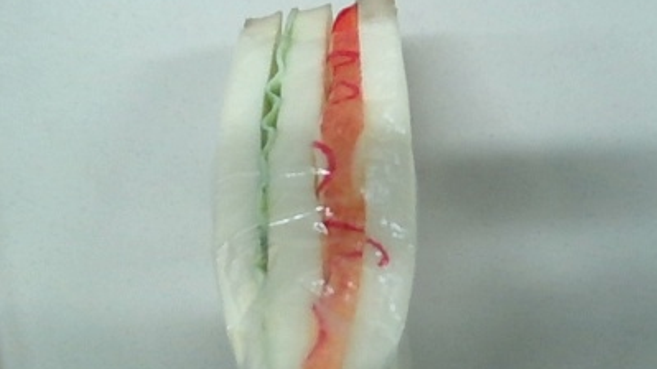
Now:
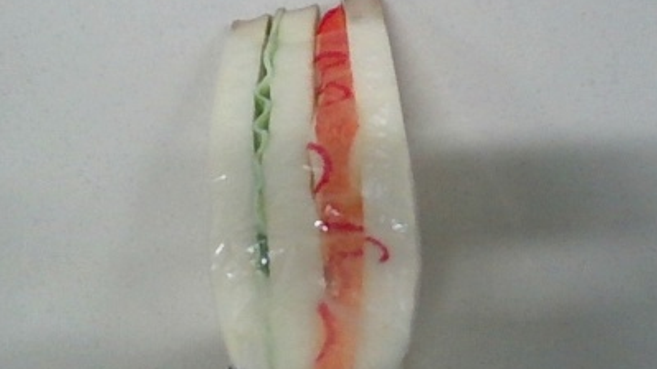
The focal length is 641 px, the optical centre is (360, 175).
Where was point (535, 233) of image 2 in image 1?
[546, 169]
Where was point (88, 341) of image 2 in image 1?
[176, 254]
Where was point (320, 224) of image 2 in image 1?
moved
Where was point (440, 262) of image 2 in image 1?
[468, 192]
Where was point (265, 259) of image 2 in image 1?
moved
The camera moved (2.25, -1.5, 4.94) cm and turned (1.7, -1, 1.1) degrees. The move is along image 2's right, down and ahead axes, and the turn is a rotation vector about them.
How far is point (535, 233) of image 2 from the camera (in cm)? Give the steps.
Match in image 1: (546, 169)
Lens distortion: small
Without the rotation = (546, 169) rotated by (-1.7, 1, -1.1) degrees = (558, 184)
Parallax in y = 184 - 233 = -49 px
Pixels from centre = 184 - 175 = 9 px
Depth = (focal length × move down - pixels from centre × move ahead) / parallax = (641 × (-1.5) - 9 × 4.94) / (-49) = (-961.5 - 44.46) / (-49) = -1005.96 / (-49) = 20.5 cm
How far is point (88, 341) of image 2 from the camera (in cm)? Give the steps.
Match in image 1: (176, 254)
Lens distortion: small
Without the rotation = (176, 254) rotated by (-1.7, 1, -1.1) degrees = (189, 276)
Parallax in x = 189 - 88 = 101 px
Pixels from centre = 189 - 360 = -171 px
Depth = (focal length × move right - pixels from centre × move ahead) / parallax = (641 × 2.25 - (-171) × 4.94) / 101 = (1442.25 - (-844.74)) / 101 = 2286.99 / 101 = 22.6 cm
